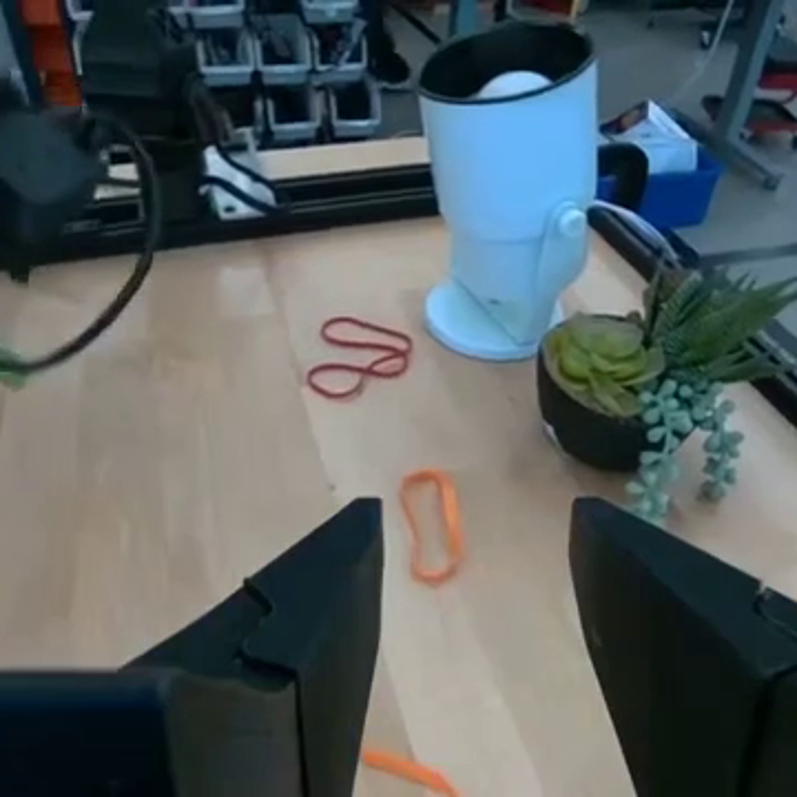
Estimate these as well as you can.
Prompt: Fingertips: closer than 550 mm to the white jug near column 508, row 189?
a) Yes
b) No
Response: a)

